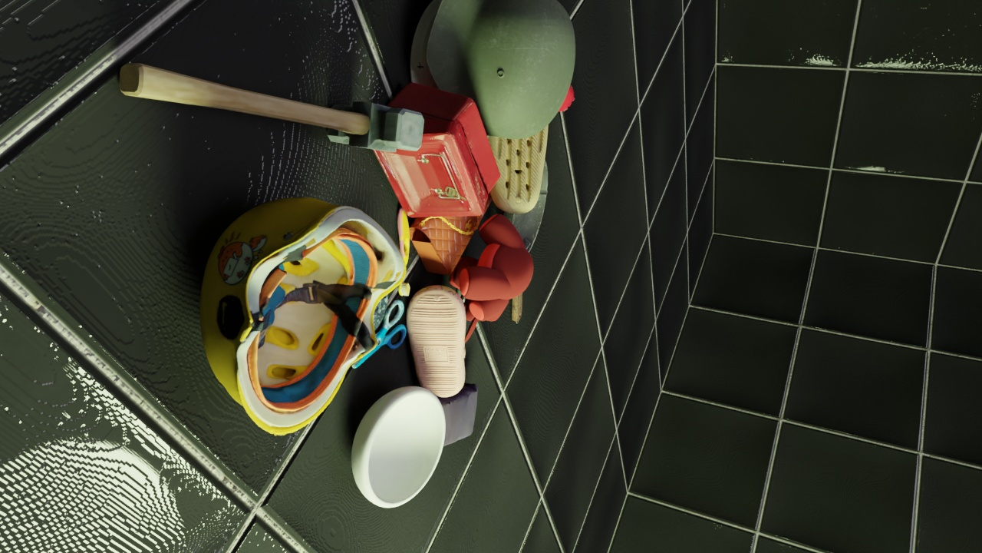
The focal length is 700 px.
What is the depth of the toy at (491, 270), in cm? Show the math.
Edges: (500, 214), (465, 341)
Real span ≈ 21.6 cm
Span in pixels = sqrt((500 - 465)^2 + (341 - 214)^2) = 132 px
Distance = focal length * real span / span in pixels = 700 * 21.6 / 132 = 114.5 cm
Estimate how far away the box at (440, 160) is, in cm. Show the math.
Edges: (419, 83), (419, 218)
Real span ≈ 18.5 cm
Span in pixels = 218 - 83 = 135 px
Distance = focal length * real span / span in pixels = 700 * 18.5 / 135 = 95.9 cm
